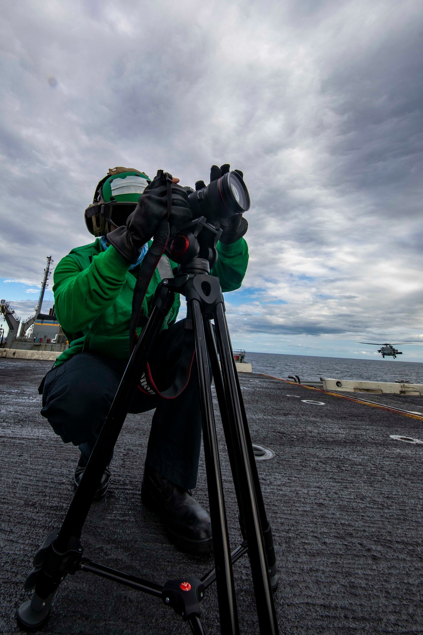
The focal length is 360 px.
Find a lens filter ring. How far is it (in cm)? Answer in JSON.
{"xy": [234, 192], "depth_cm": 71.0}
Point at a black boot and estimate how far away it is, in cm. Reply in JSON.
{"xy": [177, 513], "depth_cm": 84.8}
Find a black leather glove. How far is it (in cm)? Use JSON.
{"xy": [148, 218], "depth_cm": 71.3}
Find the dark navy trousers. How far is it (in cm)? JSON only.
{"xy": [96, 396], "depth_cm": 88.9}
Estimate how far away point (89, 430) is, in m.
0.89
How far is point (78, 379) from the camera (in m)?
0.91
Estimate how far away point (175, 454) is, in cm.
94.1
